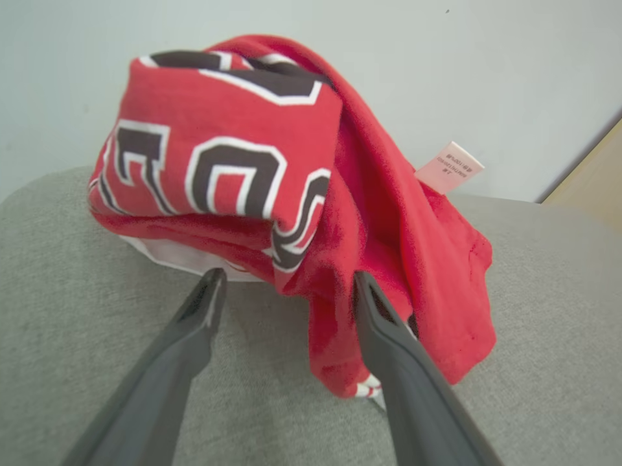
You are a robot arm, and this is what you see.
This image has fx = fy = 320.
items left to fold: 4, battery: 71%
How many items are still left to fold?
There are 4 items left to fold.
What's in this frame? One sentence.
A bunched-up red fabric item with black and white lettering and a white tag sits on a grey surface, with two dark gripper fingers in the foreground.
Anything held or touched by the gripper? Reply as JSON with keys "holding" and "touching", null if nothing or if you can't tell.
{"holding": null, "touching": null}
So how far is the grey seat at (38,336) from point (26,381)?
Around 0.7 in.
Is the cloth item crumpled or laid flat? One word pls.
Crumpled
Camera-to-grey seat at (38,336) range?
It's roughly 4.5 in from the lens.
